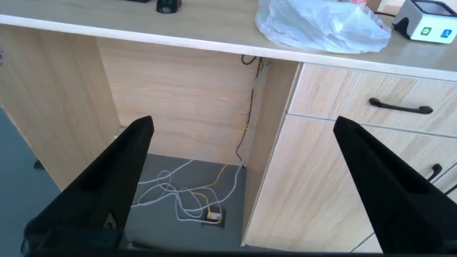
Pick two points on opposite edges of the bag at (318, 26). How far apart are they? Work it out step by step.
True size: about 22.3 cm
Opposite edges: (258, 26), (388, 26)
Apparent size = 388 - 258 = 130 px
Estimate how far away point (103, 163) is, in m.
0.089
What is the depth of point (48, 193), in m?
1.191
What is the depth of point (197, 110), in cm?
111.8
